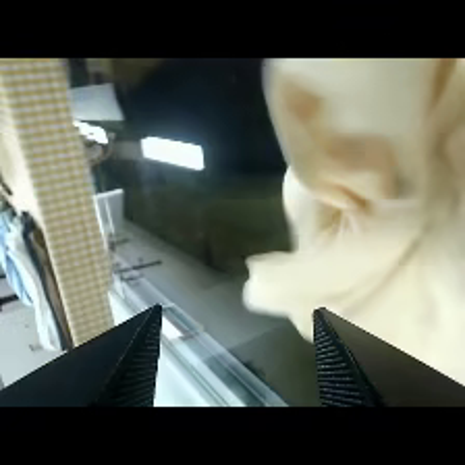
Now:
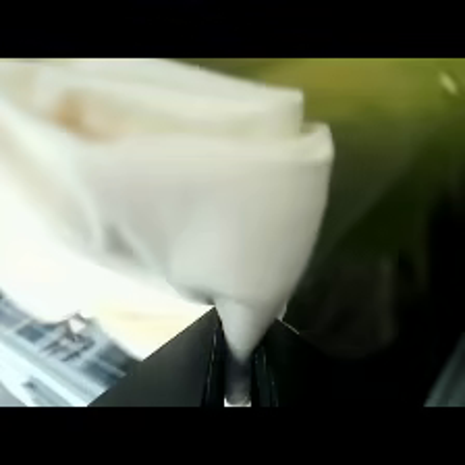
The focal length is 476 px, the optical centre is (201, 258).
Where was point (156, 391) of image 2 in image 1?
on the gripper
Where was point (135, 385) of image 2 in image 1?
on the gripper
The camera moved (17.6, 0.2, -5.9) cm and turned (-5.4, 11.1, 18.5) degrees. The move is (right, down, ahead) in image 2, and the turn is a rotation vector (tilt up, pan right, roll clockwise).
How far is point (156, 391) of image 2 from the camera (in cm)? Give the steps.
Same point in image 1: it moves with the camera, so can't triangulate
Depth by eye ≈ 10.8 cm
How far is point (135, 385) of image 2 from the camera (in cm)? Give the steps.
Same point in image 1: it moves with the camera, so can't triangulate
Depth by eye ≈ 11.2 cm
